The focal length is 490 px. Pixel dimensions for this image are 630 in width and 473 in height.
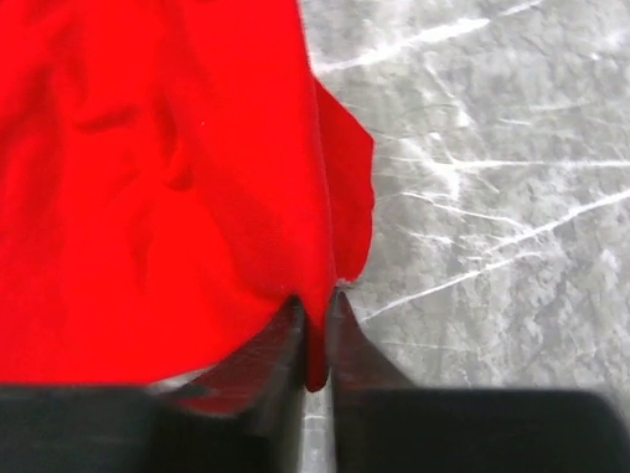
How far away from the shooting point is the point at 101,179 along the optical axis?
0.215 m

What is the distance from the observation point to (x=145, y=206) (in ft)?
0.706

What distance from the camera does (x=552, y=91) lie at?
218 mm

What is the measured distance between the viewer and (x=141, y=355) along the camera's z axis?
0.215m

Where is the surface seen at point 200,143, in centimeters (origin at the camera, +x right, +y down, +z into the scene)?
(-4.5, -3.7, 19.6)

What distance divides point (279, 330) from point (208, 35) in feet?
0.446

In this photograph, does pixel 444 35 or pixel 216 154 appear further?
pixel 444 35

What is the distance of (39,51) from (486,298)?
0.737 feet

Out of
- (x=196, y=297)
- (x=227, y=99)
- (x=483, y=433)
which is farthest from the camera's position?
(x=196, y=297)

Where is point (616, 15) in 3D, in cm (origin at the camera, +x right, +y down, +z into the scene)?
(13.8, -10.1, 21.6)

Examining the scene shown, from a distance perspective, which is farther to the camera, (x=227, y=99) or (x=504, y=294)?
(x=504, y=294)

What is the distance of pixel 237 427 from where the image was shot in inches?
1.75

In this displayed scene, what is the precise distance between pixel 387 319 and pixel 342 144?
0.082 metres

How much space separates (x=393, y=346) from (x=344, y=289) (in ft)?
0.117

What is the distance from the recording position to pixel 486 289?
0.224 meters

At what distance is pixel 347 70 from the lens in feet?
0.707

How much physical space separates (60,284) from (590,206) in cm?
24.3

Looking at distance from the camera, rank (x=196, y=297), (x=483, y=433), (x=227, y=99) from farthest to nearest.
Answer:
(x=196, y=297), (x=227, y=99), (x=483, y=433)

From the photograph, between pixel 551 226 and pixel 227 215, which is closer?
pixel 227 215

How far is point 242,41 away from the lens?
0.626ft

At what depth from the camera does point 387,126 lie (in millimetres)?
218

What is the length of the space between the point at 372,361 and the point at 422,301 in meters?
0.140

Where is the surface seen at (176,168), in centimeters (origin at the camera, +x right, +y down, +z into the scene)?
(-5.8, -2.9, 21.0)
